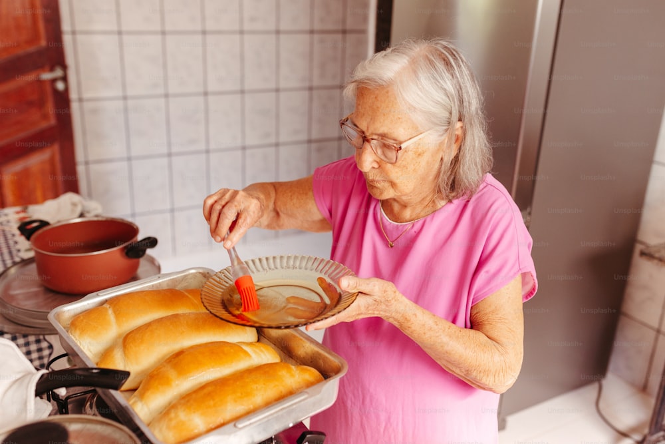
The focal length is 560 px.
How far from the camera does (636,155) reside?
2102 mm

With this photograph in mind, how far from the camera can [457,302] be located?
109cm

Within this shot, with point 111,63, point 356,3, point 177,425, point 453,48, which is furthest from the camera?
point 356,3

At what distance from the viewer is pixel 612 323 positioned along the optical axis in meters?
2.39

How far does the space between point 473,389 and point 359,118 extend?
59cm

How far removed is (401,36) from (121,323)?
1.61 metres

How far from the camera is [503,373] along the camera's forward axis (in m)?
1.00

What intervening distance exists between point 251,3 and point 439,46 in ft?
7.54

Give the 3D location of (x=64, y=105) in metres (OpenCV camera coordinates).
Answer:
(-1.33, -0.58, 2.79)

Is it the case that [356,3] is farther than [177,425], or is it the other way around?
[356,3]

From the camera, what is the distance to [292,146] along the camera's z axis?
11.3ft

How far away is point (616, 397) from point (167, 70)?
264 centimetres

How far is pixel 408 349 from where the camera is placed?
1.14 m

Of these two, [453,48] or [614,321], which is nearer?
[453,48]

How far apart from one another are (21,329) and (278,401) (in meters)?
0.65

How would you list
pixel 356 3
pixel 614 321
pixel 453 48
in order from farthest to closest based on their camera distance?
1. pixel 356 3
2. pixel 614 321
3. pixel 453 48

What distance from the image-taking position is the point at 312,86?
3377 mm

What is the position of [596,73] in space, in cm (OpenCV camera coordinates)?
(87, -49, 185)

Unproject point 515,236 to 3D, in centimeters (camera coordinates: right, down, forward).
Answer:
(34, 3, 106)

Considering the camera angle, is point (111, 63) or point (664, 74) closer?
point (664, 74)

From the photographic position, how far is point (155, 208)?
316 cm

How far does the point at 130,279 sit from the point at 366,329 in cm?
53

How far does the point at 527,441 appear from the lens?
2.14 m
